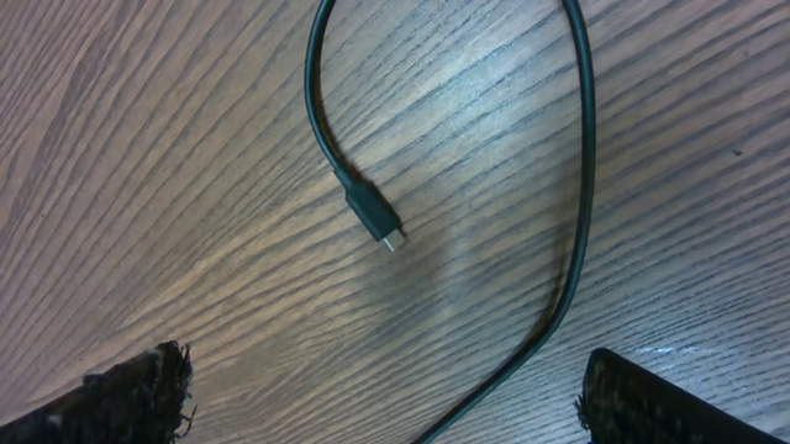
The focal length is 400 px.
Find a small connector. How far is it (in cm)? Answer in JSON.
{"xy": [368, 204], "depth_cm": 16.6}
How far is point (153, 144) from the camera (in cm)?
20.1
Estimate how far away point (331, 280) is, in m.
0.186
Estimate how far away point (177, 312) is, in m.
0.224
